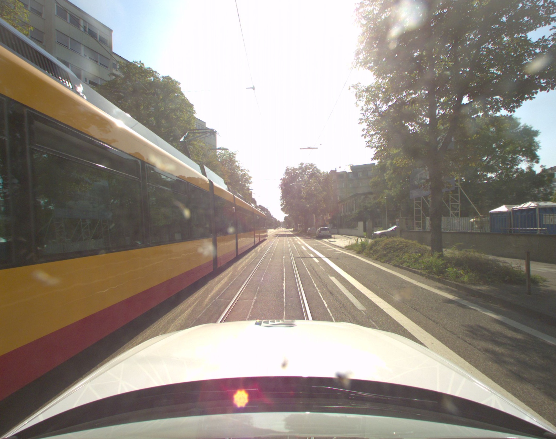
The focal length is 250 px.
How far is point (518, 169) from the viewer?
88.1ft

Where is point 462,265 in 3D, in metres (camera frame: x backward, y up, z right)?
(-7.21, -1.30, 5.24)

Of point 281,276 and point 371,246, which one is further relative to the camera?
point 371,246

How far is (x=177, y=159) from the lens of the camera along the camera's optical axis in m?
5.19

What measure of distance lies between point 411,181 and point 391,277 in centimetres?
1443

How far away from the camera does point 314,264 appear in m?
9.86

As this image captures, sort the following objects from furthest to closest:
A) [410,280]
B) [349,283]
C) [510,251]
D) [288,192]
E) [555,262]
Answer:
[288,192], [510,251], [555,262], [410,280], [349,283]

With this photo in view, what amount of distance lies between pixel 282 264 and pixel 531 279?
7.04 metres

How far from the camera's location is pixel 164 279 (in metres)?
4.29

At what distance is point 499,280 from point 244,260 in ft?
28.4

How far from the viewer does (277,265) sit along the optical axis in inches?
378

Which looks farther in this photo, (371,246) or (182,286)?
(371,246)

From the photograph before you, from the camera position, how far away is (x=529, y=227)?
35.6 ft

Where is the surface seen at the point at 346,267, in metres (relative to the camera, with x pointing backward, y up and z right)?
(-9.29, -1.77, 2.54)

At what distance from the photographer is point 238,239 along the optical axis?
37.8 ft

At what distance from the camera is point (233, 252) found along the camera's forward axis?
10.1 m

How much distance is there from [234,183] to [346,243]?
2673 centimetres

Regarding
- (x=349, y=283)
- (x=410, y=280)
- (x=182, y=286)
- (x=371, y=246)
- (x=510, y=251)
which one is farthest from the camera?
(x=371, y=246)

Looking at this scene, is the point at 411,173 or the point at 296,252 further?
the point at 296,252

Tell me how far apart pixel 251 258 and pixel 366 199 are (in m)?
43.6

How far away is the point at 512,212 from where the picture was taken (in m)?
11.7

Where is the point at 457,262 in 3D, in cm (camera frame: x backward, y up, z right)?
(-761, -128, 540)

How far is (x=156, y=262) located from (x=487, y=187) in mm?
33760
